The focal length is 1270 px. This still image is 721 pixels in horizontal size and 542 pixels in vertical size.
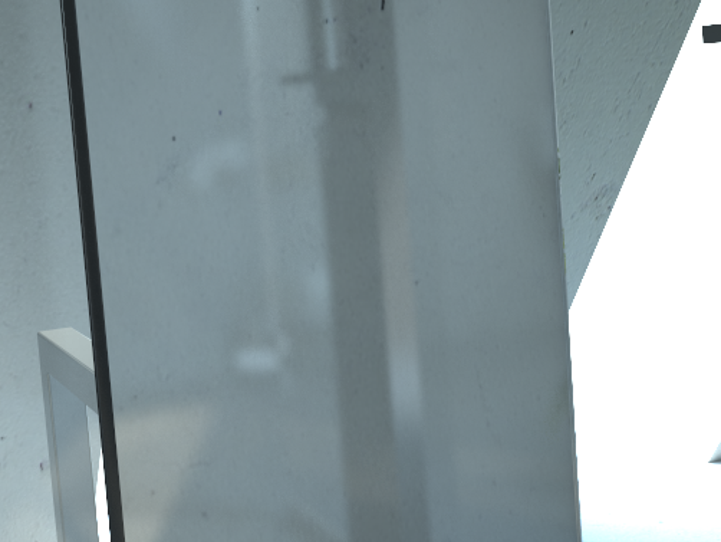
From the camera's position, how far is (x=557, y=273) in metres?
1.95

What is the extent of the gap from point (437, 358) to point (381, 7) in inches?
20.1

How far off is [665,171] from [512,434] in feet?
1.55

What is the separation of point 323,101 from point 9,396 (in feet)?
4.02

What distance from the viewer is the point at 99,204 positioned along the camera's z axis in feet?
5.37

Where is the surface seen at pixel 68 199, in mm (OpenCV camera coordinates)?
(-97, -24, 414)

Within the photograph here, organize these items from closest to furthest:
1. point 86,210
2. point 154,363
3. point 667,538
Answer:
point 86,210 < point 154,363 < point 667,538

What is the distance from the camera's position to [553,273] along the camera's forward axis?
1.95 metres

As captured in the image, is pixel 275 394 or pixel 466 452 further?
pixel 466 452

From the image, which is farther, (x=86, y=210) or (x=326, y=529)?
(x=326, y=529)

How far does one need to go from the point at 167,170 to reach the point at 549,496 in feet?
2.57

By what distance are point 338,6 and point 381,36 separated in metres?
0.08

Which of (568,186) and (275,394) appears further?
(568,186)

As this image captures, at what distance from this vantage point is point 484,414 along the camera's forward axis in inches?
75.7

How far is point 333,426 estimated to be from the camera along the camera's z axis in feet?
5.96

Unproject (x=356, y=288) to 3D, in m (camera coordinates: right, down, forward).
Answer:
(-0.01, 0.02, 1.81)

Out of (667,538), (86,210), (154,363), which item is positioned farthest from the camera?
(667,538)

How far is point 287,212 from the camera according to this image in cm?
175

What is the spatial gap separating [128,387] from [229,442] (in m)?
0.17

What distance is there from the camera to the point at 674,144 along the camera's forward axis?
1692 millimetres

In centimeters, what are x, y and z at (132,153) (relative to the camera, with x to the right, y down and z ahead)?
(-30, -15, 165)

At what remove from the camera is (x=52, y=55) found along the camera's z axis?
0.41m

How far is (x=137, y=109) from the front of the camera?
165cm
